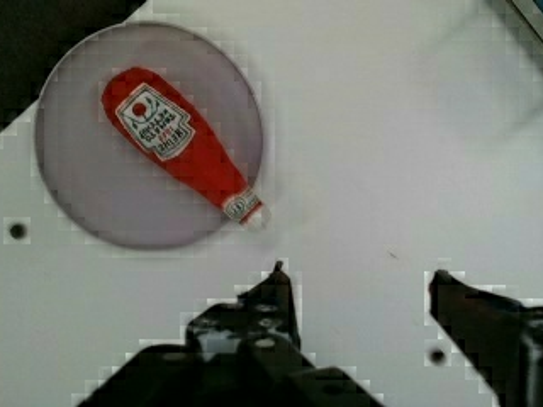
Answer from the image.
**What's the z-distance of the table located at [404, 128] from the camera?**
Estimated at 56 cm.

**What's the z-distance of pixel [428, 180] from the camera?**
About 56 cm.

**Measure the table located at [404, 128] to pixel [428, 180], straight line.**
6 cm

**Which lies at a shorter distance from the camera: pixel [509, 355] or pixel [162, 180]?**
Pixel [509, 355] is closest.

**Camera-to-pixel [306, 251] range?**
Looks like 55 cm.

